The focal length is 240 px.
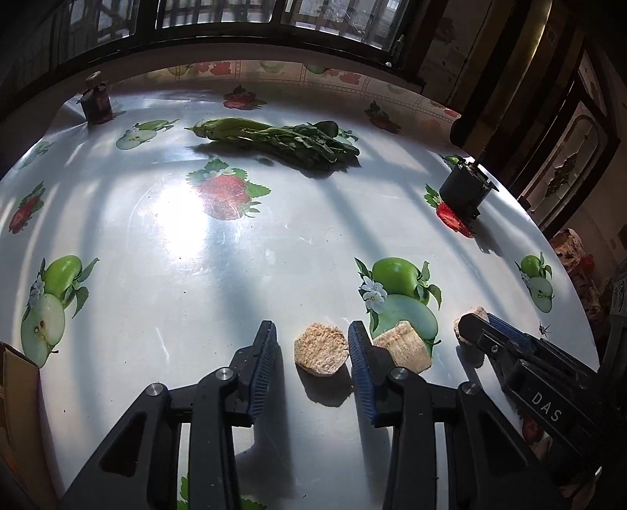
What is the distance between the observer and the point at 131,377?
0.091 meters

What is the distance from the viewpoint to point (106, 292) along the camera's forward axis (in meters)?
0.112

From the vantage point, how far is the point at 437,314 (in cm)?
16.6

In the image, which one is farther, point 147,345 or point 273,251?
point 273,251

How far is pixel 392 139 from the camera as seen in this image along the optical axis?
14.34 inches

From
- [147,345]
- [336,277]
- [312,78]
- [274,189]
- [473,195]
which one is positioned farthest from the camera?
[312,78]

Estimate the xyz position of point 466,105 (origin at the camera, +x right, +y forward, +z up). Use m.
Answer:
(0.827, 0.887, 0.856)

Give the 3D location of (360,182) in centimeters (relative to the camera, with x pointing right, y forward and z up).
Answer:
(5.1, 24.4, 8.8)

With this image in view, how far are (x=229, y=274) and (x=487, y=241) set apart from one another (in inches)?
11.94

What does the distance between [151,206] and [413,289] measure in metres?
0.219

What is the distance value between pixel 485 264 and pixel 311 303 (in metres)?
0.214

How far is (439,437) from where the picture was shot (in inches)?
4.35

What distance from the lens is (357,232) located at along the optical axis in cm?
19.5

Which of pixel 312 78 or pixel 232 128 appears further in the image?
pixel 312 78

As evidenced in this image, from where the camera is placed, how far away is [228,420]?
0.062 m

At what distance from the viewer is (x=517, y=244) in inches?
10.61

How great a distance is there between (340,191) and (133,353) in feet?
0.702
